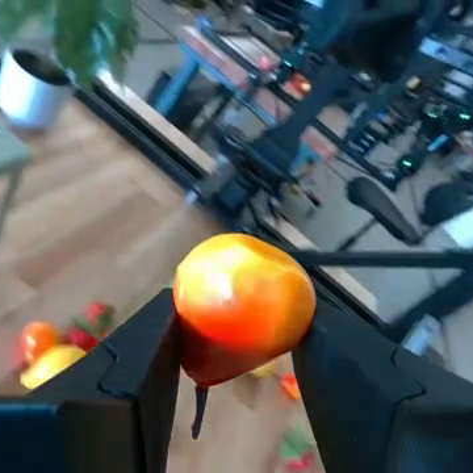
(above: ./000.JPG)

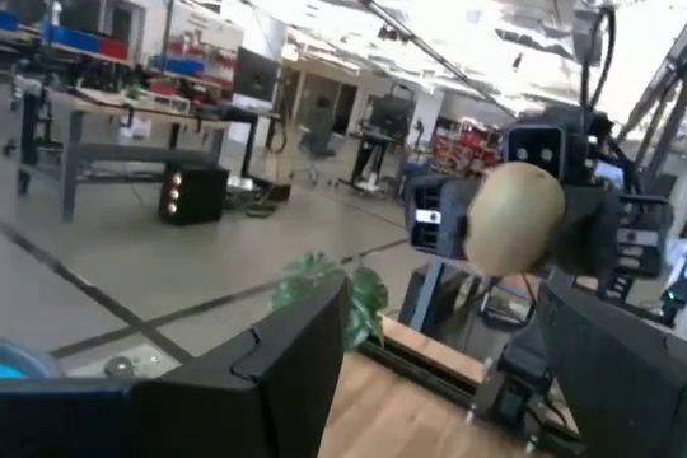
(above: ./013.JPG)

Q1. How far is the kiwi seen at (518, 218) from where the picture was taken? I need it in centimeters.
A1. Approx. 22.1 cm.

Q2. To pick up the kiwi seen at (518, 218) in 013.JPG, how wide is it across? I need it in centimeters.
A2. Approx. 4.8 cm.

